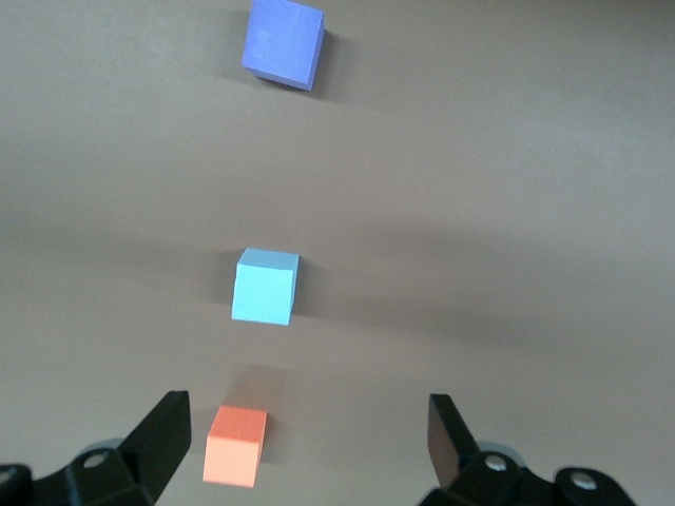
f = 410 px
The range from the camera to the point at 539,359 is 510 millimeters.
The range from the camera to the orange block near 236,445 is 469 millimeters.
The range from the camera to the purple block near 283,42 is 352 millimeters.
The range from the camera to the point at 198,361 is 500 millimeters.
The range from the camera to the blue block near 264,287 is 409 millimeters.
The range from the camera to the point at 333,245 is 464 millimeters.
